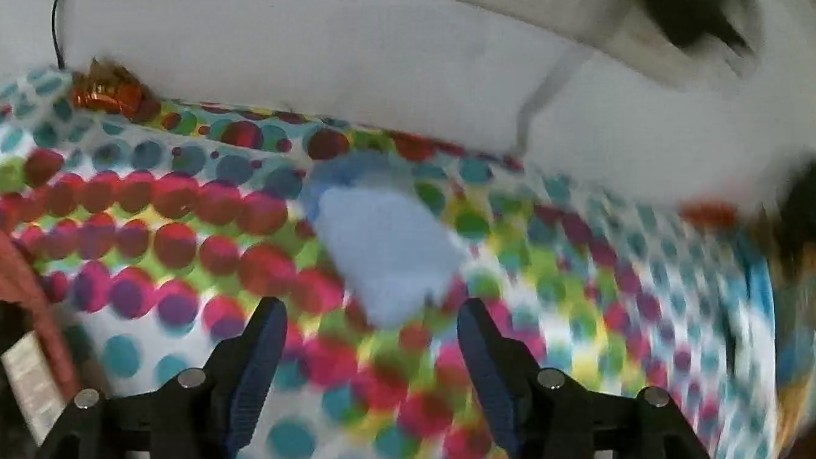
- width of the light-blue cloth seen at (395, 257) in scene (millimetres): 55
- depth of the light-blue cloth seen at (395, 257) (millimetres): 175
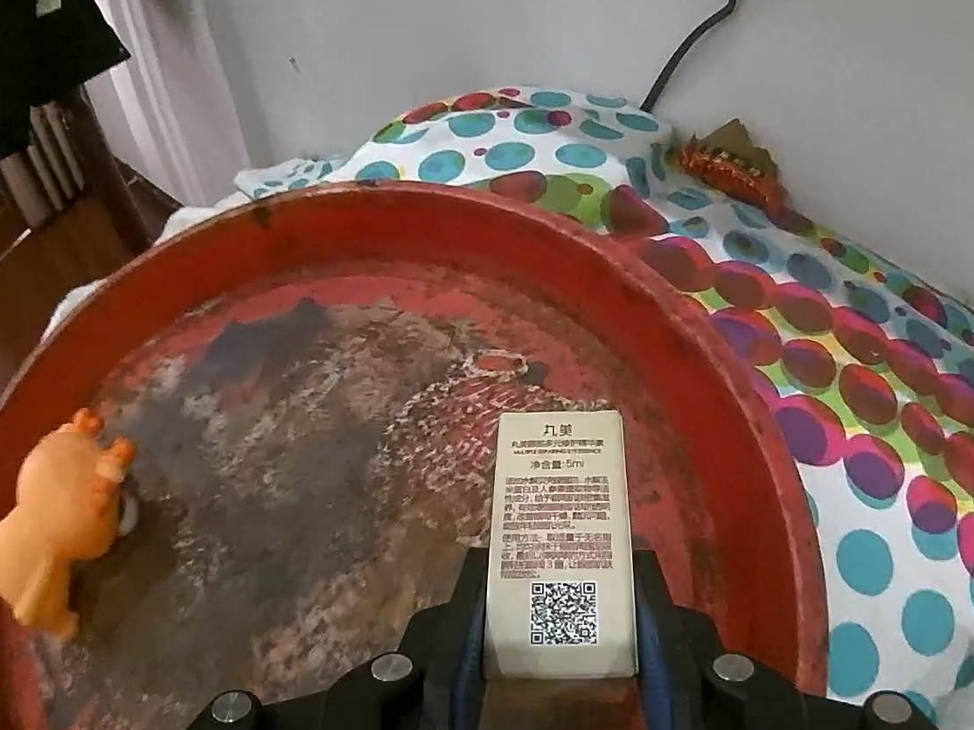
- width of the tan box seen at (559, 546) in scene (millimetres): 28
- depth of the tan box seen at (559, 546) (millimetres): 105
